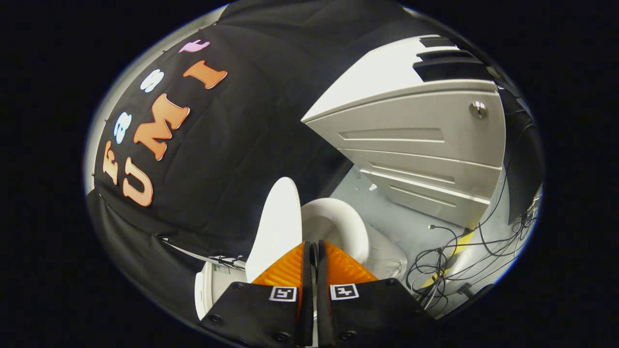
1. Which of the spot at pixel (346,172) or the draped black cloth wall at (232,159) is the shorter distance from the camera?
The draped black cloth wall at (232,159)
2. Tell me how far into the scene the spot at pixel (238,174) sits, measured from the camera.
93.6 cm
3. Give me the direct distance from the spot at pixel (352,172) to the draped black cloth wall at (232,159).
82.9 cm
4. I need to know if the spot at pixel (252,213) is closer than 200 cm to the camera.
Yes
